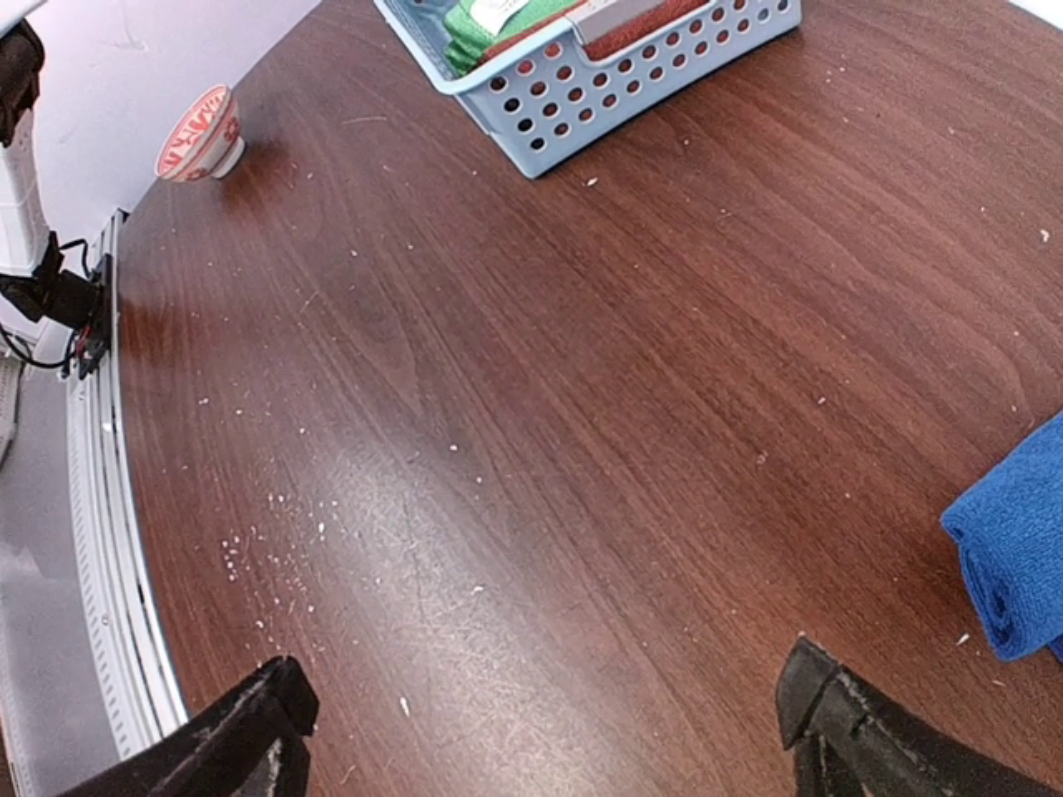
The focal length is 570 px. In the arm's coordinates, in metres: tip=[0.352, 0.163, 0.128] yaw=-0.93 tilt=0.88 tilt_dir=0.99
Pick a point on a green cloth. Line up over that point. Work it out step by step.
Green cloth: pixel (467, 48)
Spot straight below the gripper: (668, 652)
Error right in the picture ~ -0.065 m
Error up in the picture ~ 0.304 m
Picture right, in the arm's axes = (cos(yaw), sin(yaw)) = (cos(-0.93), sin(-0.93)) = (0.598, -0.802)
Picture up, in the arm's axes = (-sin(yaw), cos(yaw)) = (0.802, 0.598)
Move = error right * picture right + error up * picture up = -0.065 * (0.598, -0.802) + 0.304 * (0.802, 0.598) = (0.205, 0.234) m
New position = tip + move = (0.352, 0.163) + (0.205, 0.234) = (0.557, 0.397) m
Length of the move = sqrt(0.205**2 + 0.234**2) = 0.311 m
Already lined up (within 0.02 m)? 0.311 >= 0.02, so no
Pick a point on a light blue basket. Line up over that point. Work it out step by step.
Light blue basket: pixel (540, 98)
Spot straight below the gripper: (668, 652)
Error right in the picture ~ -0.025 m
Error up in the picture ~ 0.243 m
Picture right, in the arm's axes = (cos(yaw), sin(yaw)) = (cos(-0.93), sin(-0.93)) = (0.598, -0.802)
Picture up, in the arm's axes = (-sin(yaw), cos(yaw)) = (0.802, 0.598)
Move = error right * picture right + error up * picture up = -0.025 * (0.598, -0.802) + 0.243 * (0.802, 0.598) = (0.180, 0.165) m
New position = tip + move = (0.352, 0.163) + (0.180, 0.165) = (0.532, 0.328) m
Length of the move = sqrt(0.180**2 + 0.165**2) = 0.244 m
Already lined up (within 0.02 m)? 0.244 >= 0.02, so no
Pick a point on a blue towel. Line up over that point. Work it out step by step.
Blue towel: pixel (1005, 523)
Spot straight below the gripper: (668, 652)
Error right in the picture ~ 0.112 m
Error up in the picture ~ 0.026 m
Picture right, in the arm's axes = (cos(yaw), sin(yaw)) = (cos(-0.93), sin(-0.93)) = (0.598, -0.802)
Picture up, in the arm's axes = (-sin(yaw), cos(yaw)) = (0.802, 0.598)
Move = error right * picture right + error up * picture up = 0.112 * (0.598, -0.802) + 0.026 * (0.802, 0.598) = (0.088, -0.074) m
New position = tip + move = (0.352, 0.163) + (0.088, -0.074) = (0.440, 0.089) m
Length of the move = sqrt(0.088**2 + (-0.074)**2) = 0.115 m
Already lined up (within 0.02 m)? 0.115 >= 0.02, so no
